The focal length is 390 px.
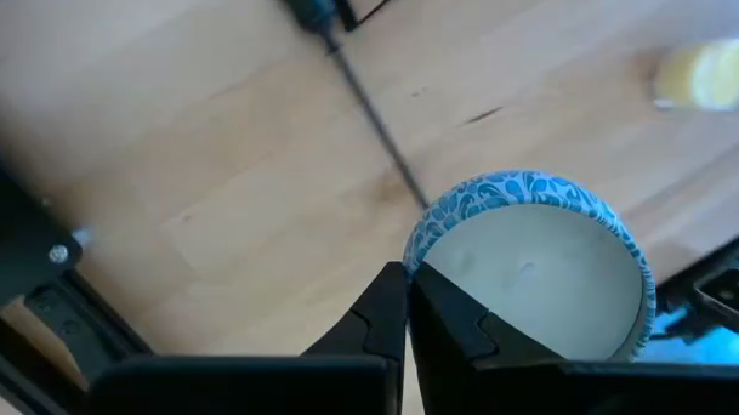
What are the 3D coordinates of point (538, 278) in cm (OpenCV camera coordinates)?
(4.8, 2.0, 11.1)

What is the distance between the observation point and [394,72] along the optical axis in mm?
254

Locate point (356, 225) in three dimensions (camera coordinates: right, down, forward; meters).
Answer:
(-0.010, 0.012, 0.279)

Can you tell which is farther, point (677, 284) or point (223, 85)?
point (677, 284)

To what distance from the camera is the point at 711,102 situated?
0.274 m

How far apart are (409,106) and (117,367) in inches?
9.74

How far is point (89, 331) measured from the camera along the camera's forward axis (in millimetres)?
233

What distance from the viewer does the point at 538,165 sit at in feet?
0.980

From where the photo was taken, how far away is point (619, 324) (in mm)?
111

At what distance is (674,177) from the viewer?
0.332 metres

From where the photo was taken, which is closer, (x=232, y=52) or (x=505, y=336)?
(x=505, y=336)

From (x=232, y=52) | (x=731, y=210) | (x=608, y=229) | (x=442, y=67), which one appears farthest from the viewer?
(x=731, y=210)

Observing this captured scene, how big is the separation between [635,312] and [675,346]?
327 millimetres

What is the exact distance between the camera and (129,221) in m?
0.243

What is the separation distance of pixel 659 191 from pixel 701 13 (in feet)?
0.448

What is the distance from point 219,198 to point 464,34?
0.192 m

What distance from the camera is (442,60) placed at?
0.851 ft

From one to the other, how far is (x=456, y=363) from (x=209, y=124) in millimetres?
221

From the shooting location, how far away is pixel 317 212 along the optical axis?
0.885 feet

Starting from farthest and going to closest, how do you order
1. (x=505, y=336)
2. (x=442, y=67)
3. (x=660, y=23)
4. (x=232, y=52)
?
(x=660, y=23) → (x=442, y=67) → (x=232, y=52) → (x=505, y=336)

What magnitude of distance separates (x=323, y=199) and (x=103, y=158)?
0.134m

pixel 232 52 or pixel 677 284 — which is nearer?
pixel 232 52

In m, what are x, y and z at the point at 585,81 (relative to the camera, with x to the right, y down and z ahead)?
(0.158, -0.092, 0.287)
